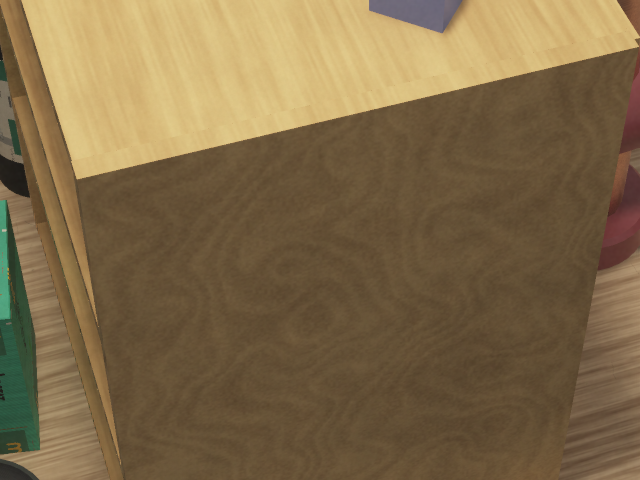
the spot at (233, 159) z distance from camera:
33.6 inches.
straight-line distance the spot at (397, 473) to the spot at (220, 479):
4.9 inches.
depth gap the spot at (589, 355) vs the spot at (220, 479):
8.9 inches.
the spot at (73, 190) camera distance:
39.8 inches.
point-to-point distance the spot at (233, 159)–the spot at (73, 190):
7.3 inches.
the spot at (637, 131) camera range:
49.0 inches.
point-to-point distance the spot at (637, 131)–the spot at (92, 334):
16.3 inches.
